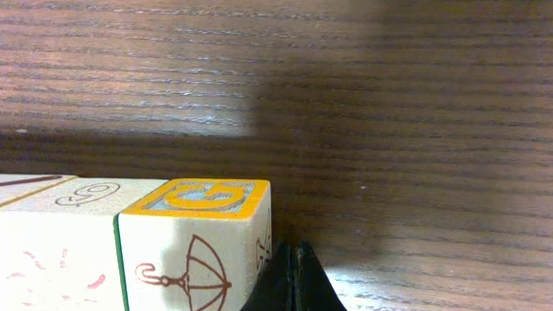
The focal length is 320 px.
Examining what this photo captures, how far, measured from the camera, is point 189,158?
0.311 feet

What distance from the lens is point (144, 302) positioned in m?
0.074

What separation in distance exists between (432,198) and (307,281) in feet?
0.146

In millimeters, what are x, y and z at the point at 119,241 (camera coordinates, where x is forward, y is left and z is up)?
(72, 35, -19)

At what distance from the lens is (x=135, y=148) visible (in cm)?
9.6

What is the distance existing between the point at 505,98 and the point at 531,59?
0.037 feet

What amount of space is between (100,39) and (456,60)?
0.324ft

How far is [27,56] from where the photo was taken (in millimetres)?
95

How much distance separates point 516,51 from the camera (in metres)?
0.078

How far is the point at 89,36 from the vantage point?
91mm

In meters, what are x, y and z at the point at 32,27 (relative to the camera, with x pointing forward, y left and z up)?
(0.093, 0.071, 0.037)

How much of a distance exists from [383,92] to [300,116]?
0.92 inches

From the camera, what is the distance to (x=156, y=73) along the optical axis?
0.299 ft

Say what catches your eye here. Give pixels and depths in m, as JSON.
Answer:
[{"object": "orange-bordered block", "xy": [198, 257], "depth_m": 0.069}]

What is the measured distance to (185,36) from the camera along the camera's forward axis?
0.288ft
